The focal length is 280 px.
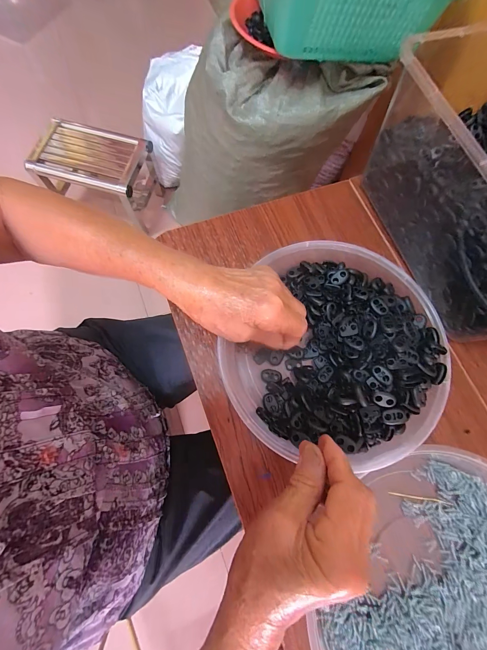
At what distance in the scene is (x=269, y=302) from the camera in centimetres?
21.6

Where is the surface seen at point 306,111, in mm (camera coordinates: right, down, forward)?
(100, -340, 442)

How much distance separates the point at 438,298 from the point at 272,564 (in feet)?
0.984

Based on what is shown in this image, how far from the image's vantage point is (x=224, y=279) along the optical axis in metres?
0.228

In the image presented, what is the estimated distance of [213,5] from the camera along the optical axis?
1287mm

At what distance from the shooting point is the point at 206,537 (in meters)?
0.336

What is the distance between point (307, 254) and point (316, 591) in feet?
0.901

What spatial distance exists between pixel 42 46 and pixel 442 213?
1756 mm

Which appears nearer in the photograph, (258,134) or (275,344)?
(275,344)

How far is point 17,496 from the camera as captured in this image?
18.5 centimetres

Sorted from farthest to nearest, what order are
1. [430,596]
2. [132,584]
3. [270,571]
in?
[132,584]
[430,596]
[270,571]

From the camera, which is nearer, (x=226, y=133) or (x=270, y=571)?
(x=270, y=571)

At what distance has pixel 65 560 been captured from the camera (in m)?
0.189

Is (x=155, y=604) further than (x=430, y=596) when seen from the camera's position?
Yes

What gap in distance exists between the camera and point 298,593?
0.152 m

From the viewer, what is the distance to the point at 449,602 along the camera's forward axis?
0.245 metres

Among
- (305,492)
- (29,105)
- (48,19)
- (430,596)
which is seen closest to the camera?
(305,492)

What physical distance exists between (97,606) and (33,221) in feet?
1.164

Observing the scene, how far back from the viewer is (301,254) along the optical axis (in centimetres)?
30.8

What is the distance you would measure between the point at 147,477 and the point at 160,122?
0.884m

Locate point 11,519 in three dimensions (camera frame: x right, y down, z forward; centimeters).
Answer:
(-14.6, 12.2, 17.5)

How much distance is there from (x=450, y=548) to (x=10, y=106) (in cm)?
215.0

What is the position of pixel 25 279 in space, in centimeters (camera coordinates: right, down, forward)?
(-64.0, -13.2, 81.3)
